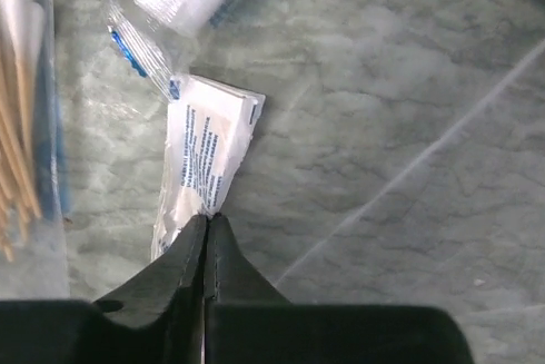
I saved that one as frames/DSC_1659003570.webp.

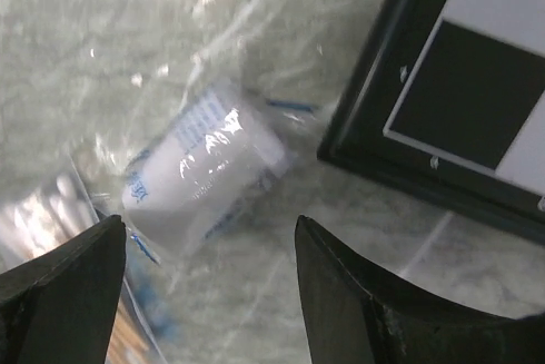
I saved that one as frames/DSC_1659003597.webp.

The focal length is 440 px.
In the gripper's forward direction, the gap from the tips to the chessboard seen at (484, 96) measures 1.6 cm.
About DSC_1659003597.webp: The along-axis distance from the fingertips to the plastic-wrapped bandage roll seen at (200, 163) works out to 1.1 cm.
